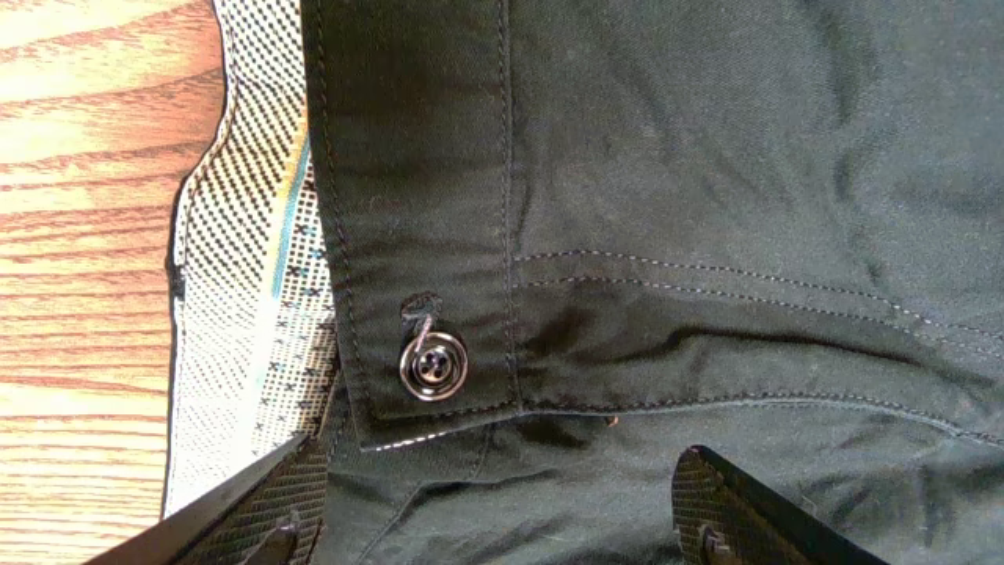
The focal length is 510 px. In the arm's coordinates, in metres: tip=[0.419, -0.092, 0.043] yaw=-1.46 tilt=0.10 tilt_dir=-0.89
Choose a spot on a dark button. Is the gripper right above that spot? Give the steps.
Dark button: at (430, 369)
Where the gripper would land: (485, 339)
Offset right in the picture ≈ -0.015 m
Offset up in the picture ≈ -0.006 m
Picture right, in the arm's axes = (cos(yaw), sin(yaw)) = (cos(-1.46), sin(-1.46)) = (0.111, -0.994)
Picture up, in the arm's axes = (-sin(yaw), cos(yaw)) = (0.994, 0.111)
Move = offset right × picture right + offset up × picture up = -0.015 × (0.111, -0.994) + (-0.006) × (0.994, 0.111) = (-0.008, 0.014) m
New position = tip + move = (0.419, -0.092) + (-0.008, 0.014) = (0.411, -0.078) m
Distance to move = √((-0.008)² + 0.014²) = 0.016 m
Lined up (within 0.02 m)? 0.016 < 0.02, so yes
